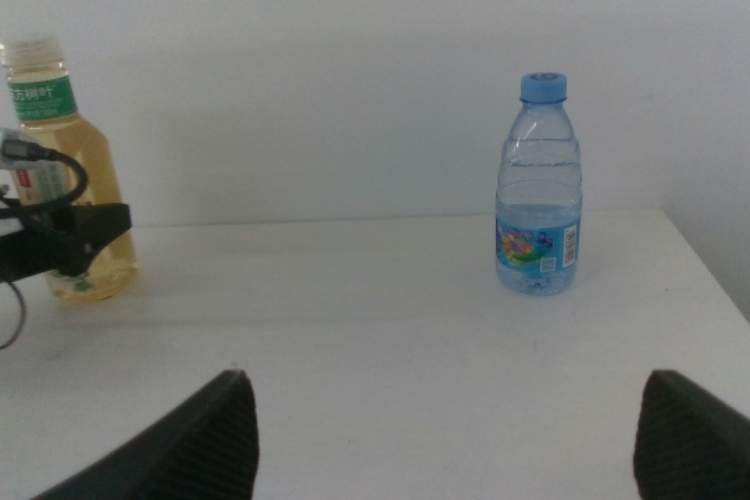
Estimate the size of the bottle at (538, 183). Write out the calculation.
Physical size ≈ 16.9 cm
Opposite edges: (538, 74), (538, 295)
Apparent size = 295 - 74 = 221 px
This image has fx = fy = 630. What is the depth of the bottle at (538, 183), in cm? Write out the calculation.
Depth = focal length * physical size / apparent size = 630 * 16.9 / 221 = 48.2 cm
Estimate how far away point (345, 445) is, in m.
0.37
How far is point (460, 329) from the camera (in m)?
0.47
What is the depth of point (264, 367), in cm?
43.6
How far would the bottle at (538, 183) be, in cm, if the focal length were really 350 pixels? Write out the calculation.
Depth = focal length * physical size / apparent size = 350 * 16.9 / 221 = 26.8 cm
